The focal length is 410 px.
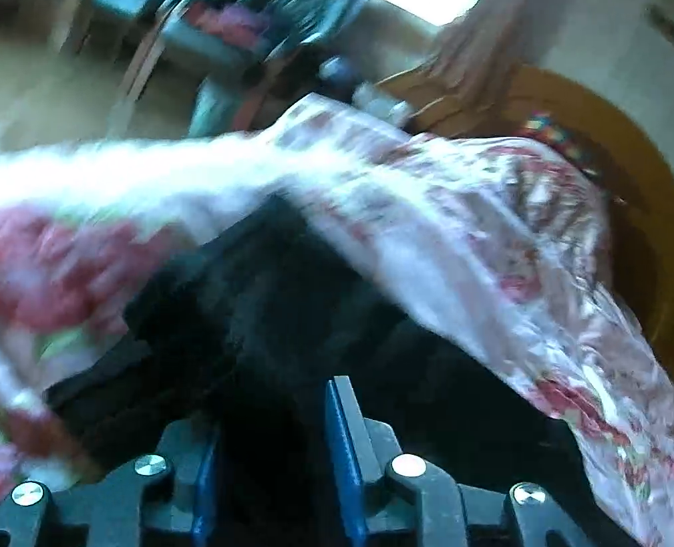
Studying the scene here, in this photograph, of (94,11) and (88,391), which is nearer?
(88,391)

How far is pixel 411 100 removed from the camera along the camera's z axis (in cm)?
178.7

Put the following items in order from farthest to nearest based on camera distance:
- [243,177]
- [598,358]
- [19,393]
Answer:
[598,358], [243,177], [19,393]

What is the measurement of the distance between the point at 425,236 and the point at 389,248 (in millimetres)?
95

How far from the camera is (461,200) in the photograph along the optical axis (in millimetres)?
632

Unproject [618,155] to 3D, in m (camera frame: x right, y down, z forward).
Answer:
(1.301, -0.522, 1.491)

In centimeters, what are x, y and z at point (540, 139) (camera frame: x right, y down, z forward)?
(85.2, -54.0, 148.6)

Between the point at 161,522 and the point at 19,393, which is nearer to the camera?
the point at 161,522

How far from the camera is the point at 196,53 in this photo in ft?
4.591

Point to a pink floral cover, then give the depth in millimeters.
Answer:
(487, 239), 599 millimeters

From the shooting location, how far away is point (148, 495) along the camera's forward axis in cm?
6.4

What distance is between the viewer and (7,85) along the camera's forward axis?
1.192 metres

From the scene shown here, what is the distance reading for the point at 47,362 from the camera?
13.4cm

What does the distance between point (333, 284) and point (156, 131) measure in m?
1.652

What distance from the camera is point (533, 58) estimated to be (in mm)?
1551

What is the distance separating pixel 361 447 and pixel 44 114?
1.707 meters

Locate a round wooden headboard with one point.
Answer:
(662,239)

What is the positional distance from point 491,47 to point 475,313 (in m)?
1.584

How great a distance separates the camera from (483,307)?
1.410 ft
